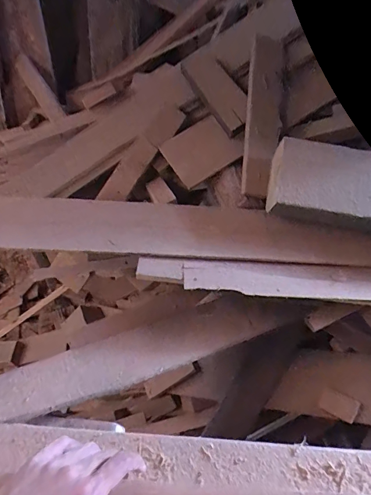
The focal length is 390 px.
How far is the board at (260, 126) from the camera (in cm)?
69.9
